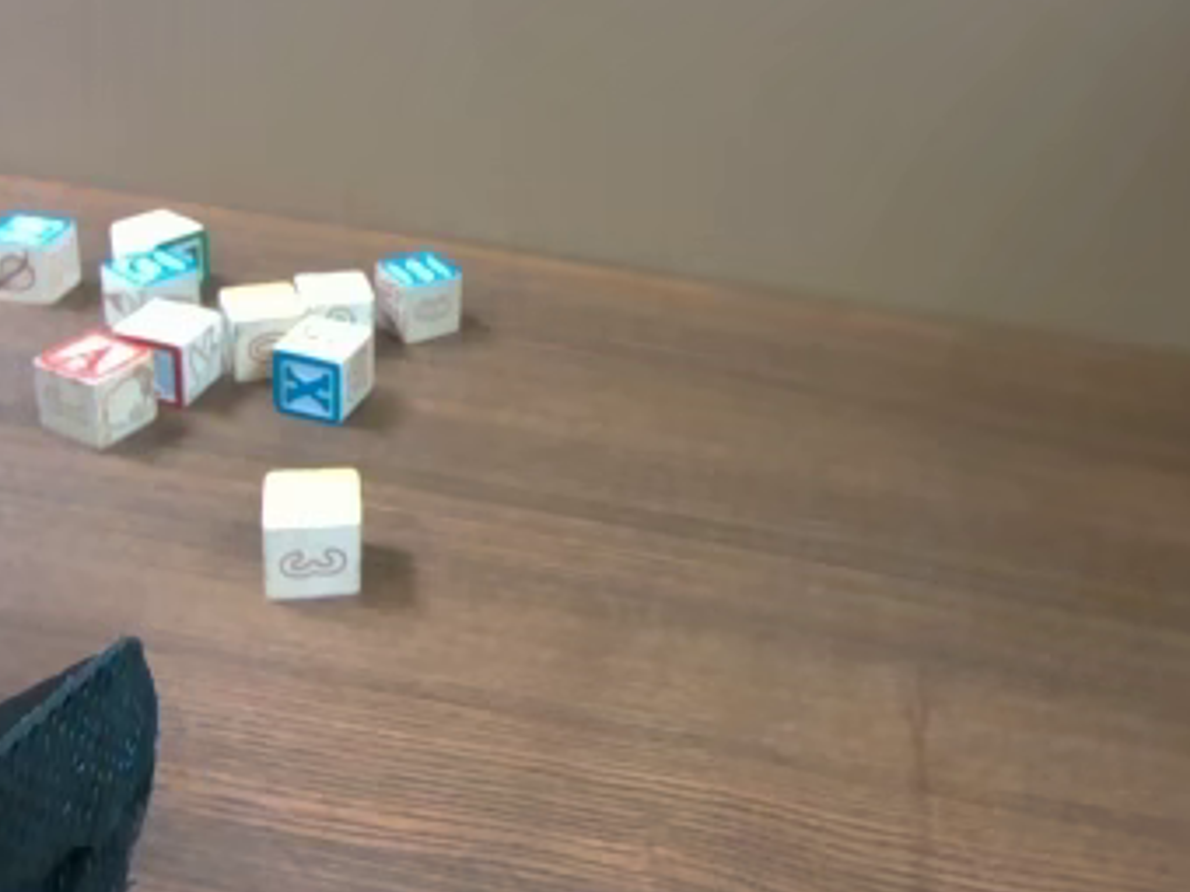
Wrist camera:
From the camera's angle, does the white picture cube at (313, 498) head right if it's pushed away from the tree cube at (96, 372)?
Yes.
If the white picture cube at (313, 498) tows the tree cube at (96, 372) behind it, which way is the pair heading in the image, left or right?
Right.
